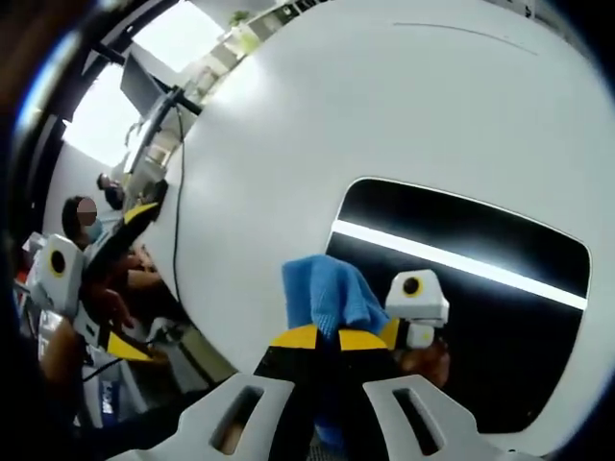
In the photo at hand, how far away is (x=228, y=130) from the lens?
0.283m

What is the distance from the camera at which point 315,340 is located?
0.086 meters

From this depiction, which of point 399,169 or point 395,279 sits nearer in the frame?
point 395,279

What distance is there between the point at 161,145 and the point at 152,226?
3.156 metres

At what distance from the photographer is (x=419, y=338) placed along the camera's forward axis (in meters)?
0.098

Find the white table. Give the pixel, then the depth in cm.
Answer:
(317, 125), 19.2 cm

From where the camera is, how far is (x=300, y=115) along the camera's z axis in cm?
20.9

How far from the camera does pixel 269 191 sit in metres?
0.195

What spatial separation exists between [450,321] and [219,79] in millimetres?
4926

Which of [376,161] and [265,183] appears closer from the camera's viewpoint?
[376,161]

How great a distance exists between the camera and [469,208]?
0.109 meters

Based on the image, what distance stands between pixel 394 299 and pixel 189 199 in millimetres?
321

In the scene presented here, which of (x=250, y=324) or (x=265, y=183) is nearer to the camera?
(x=250, y=324)

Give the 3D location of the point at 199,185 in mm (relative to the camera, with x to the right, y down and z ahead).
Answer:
(-188, -78, 273)

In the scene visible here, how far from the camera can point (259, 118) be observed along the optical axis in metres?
0.247

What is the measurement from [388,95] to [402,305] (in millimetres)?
195

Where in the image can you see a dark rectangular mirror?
(471, 287)

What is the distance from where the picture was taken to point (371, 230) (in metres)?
0.136

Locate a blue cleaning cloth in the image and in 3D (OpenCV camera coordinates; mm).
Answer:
(324, 293), at (3, 32, 108)

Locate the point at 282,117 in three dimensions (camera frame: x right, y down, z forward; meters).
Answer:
(-0.047, -0.149, 0.224)
